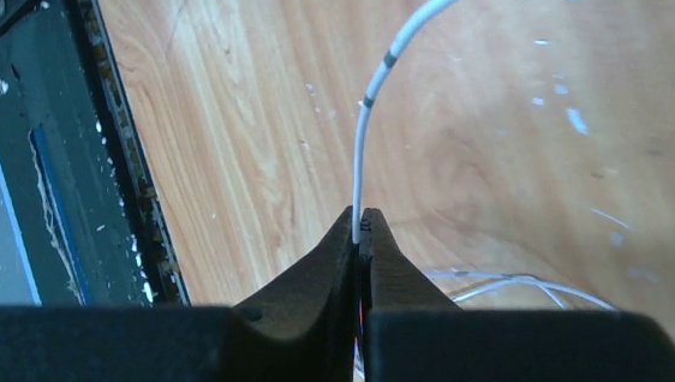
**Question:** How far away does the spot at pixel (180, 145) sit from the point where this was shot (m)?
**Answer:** 0.264 m

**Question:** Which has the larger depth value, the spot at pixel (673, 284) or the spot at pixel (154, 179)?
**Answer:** the spot at pixel (154, 179)

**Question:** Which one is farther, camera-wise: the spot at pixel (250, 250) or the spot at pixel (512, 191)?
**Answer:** the spot at pixel (250, 250)

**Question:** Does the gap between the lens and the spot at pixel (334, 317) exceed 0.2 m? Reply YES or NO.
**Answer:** NO

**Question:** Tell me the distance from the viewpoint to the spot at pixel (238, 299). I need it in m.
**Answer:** 0.260 m

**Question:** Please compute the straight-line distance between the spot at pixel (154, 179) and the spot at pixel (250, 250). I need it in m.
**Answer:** 0.073 m

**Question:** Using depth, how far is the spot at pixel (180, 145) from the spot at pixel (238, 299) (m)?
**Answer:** 0.081 m

